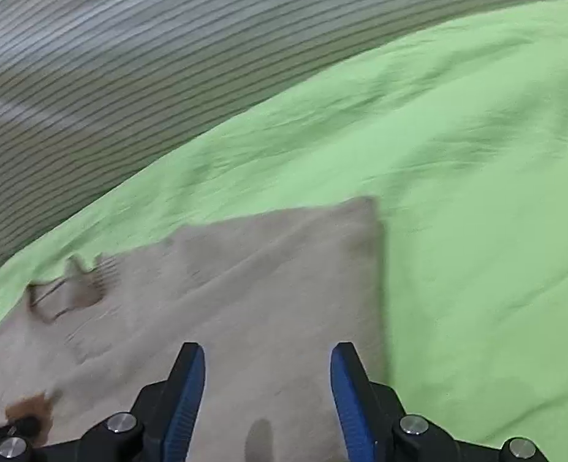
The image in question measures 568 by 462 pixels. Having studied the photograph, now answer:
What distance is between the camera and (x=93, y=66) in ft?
0.976

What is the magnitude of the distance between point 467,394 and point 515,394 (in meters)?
0.026

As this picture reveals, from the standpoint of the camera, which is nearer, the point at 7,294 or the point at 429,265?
the point at 429,265

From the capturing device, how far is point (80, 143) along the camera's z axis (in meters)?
0.341

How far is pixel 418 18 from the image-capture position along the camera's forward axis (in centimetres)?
36.5

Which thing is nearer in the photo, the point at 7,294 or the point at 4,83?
the point at 4,83

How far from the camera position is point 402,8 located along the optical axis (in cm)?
35.4

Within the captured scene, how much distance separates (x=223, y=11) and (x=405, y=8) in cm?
19.9

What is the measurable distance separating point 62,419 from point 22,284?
8.43 inches

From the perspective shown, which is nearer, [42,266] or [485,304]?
[485,304]

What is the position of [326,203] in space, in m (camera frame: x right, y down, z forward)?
(0.031, -0.020, 0.278)

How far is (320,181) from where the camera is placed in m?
0.292

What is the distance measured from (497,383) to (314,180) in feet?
0.650

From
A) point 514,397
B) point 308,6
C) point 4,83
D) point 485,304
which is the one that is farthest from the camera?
point 308,6

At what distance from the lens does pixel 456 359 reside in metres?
0.172

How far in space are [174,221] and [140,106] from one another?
125 mm

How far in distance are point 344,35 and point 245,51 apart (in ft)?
0.343

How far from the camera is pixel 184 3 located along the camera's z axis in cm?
29.7

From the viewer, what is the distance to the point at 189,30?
314 mm

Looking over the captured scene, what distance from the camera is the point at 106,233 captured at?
1.177 ft

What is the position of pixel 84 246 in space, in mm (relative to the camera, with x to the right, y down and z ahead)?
(-211, 14, 364)

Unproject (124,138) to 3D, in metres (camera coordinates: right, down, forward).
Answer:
(-0.163, -0.098, 0.359)

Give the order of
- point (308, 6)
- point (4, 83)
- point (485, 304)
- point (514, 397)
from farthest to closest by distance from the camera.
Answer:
point (308, 6) > point (4, 83) > point (485, 304) > point (514, 397)
